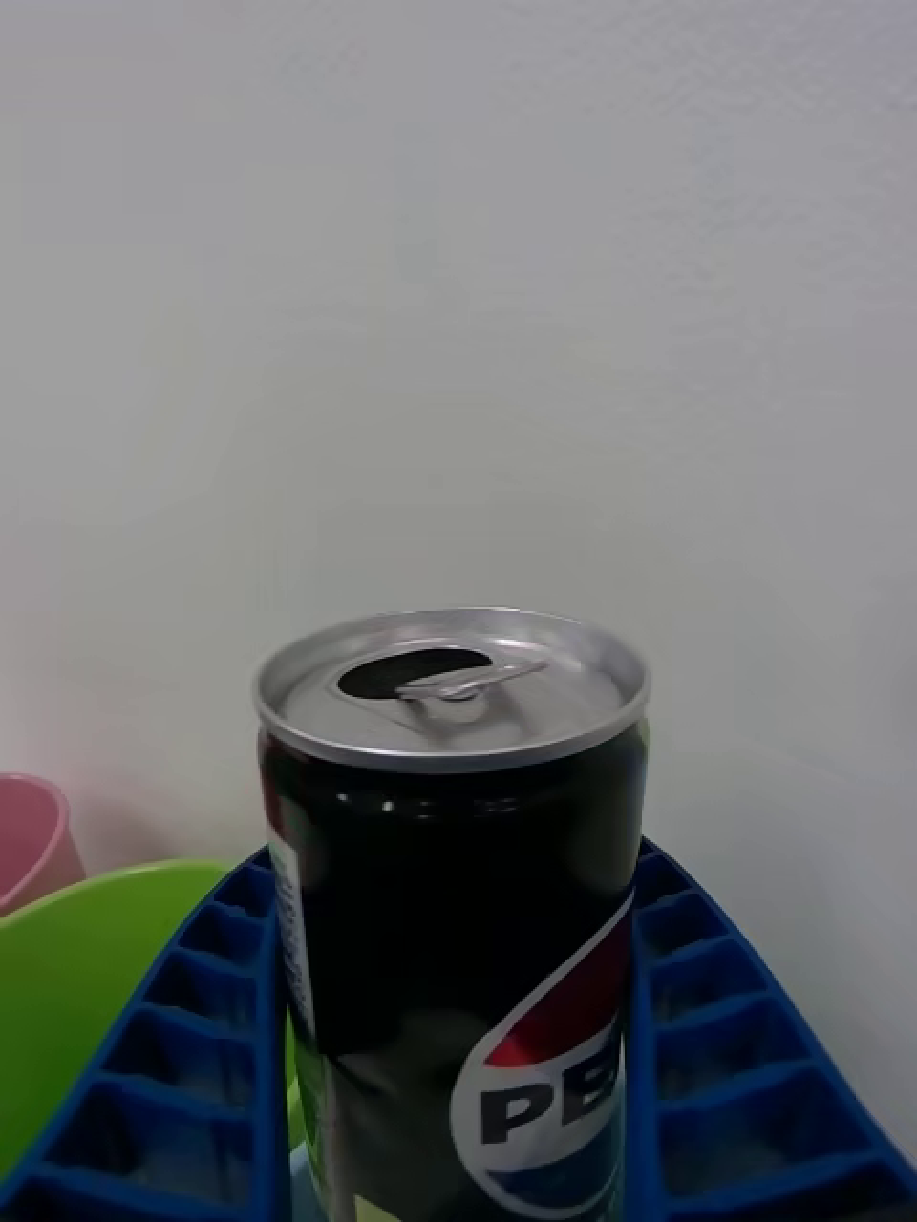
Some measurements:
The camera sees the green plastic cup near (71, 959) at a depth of 0.309 m.
